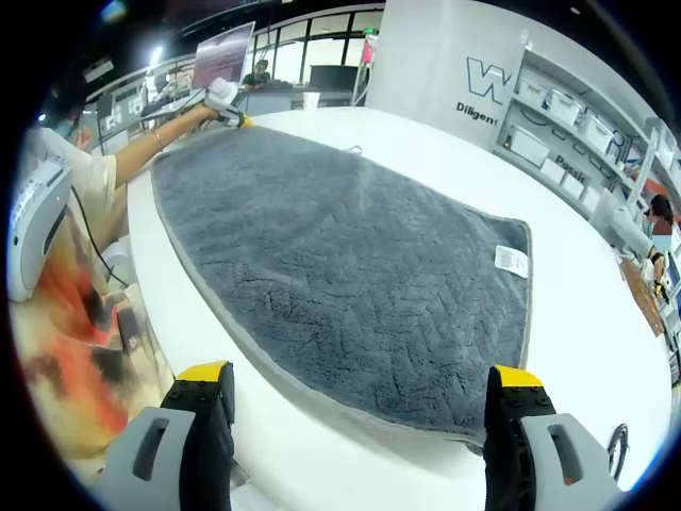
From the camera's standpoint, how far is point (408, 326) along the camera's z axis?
0.157 metres

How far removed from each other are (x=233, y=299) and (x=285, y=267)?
0.168 feet

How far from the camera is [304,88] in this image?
2059mm

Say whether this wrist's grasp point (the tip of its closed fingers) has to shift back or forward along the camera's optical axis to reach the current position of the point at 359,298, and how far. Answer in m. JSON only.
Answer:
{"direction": "forward", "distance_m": 0.043}

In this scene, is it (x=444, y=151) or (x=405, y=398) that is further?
(x=444, y=151)

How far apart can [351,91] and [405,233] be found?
2960mm

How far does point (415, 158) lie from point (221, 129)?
571 millimetres

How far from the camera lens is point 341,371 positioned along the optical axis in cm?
12.9

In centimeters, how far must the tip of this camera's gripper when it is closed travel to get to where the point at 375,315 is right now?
3.8

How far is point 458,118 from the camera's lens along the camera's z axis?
2007mm

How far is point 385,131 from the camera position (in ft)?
2.038

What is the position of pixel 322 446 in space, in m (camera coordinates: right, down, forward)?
(-0.017, 0.107, 0.099)

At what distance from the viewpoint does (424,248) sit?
8.78 inches

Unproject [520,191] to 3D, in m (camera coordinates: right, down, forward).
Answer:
(0.501, -0.214, 0.502)

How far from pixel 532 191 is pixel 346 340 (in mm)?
806

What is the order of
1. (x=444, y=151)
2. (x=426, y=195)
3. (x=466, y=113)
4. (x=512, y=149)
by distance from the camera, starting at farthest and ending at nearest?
(x=466, y=113) → (x=512, y=149) → (x=444, y=151) → (x=426, y=195)

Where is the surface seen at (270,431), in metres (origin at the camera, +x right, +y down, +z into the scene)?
(-0.048, 0.100, 0.100)

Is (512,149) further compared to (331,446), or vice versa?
(512,149)

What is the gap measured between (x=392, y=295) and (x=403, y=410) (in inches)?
3.55

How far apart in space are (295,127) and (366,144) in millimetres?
231

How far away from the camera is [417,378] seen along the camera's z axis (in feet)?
0.424

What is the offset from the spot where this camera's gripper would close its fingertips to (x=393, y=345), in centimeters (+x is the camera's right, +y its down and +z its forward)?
(1.7, 0.1, 1.8)

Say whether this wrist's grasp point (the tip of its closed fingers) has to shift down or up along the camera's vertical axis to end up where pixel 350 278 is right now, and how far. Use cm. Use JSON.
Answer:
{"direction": "up", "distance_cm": 4.3}

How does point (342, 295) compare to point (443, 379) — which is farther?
point (342, 295)

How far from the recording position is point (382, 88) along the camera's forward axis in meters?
2.150

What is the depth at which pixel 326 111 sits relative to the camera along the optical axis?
31.97 inches

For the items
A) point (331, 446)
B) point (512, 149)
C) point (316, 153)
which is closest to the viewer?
point (331, 446)
